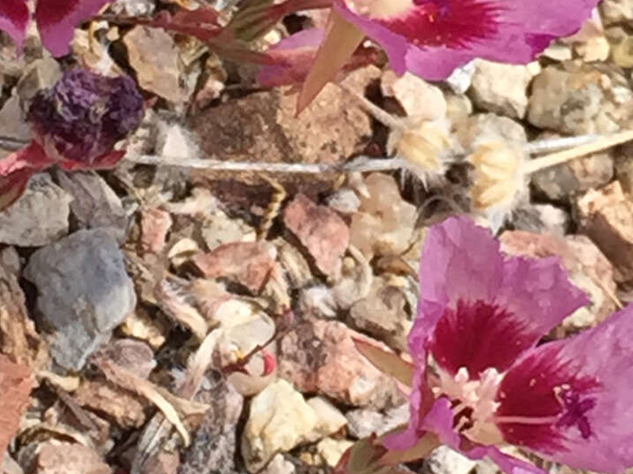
[request] Assess if the pink rock at (332, 365) is at a larger distance from the camera than the flower bud at (85, 116).
[1] No [2] Yes
[reply] [2]
[request] Assess if pixel (565, 163) is at a larger distance from the camera than pixel (447, 357).
[1] Yes [2] No
[reply] [1]
[request] How far is pixel (558, 92) to the gray rock at (81, 293)? Round it.
[reply] 2 inches
[request] What's the distance to the gray rock at (81, 293) from the camera position?
[1] 13 inches [2] 6 inches [3] 3 inches [4] 29 inches
[reply] [2]
[request] Depth of pixel (104, 183) from the viewer?
[1] 23 inches [2] 6 inches [3] 12 inches [4] 3 inches
[reply] [2]
[request] What's the distance to pixel (558, 92) from the camera position?
[1] 10 inches [2] 7 inches
[reply] [2]
[request] Distance from the flower bud at (85, 116) to pixel (565, 163)?
[1] 7 inches [2] 4 inches [3] 2 inches
[reply] [3]
